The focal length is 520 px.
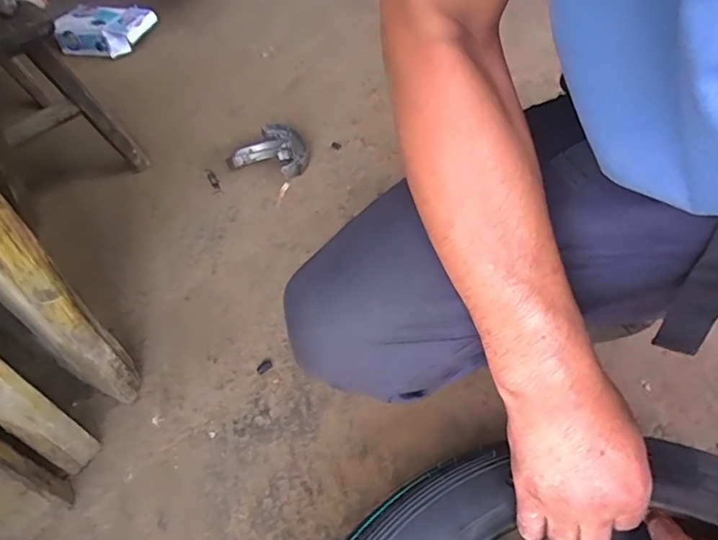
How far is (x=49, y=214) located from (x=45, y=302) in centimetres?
43.8

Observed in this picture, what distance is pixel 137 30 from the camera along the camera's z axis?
4.144 ft

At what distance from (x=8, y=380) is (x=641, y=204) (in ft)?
1.758

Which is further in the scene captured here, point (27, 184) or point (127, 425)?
point (27, 184)

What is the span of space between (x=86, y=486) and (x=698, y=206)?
63.2cm

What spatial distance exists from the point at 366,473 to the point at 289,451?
3.53 inches

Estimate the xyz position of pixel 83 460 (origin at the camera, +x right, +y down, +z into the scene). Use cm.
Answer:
(-30.5, 21.2, 57.8)

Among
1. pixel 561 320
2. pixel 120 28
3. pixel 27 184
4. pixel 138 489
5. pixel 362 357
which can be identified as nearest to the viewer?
pixel 561 320

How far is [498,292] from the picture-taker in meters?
0.334

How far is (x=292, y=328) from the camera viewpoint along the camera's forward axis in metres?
0.443

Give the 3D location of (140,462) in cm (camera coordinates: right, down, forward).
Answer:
(-24.9, 21.9, 59.3)

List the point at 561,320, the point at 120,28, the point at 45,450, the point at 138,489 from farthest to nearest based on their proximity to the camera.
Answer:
the point at 120,28
the point at 138,489
the point at 45,450
the point at 561,320

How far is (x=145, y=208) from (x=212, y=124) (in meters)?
0.279

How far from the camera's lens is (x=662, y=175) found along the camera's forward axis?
270mm

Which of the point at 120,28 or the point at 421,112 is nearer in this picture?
the point at 421,112

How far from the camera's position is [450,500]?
419 millimetres

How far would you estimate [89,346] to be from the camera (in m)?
0.545

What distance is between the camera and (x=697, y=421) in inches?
22.75

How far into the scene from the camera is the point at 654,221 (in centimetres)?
34.3

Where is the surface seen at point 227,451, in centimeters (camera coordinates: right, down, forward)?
(-15.1, 20.7, 59.5)

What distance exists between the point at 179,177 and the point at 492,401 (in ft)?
2.668

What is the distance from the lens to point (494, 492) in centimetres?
41.4

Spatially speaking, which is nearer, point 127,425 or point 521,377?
point 521,377
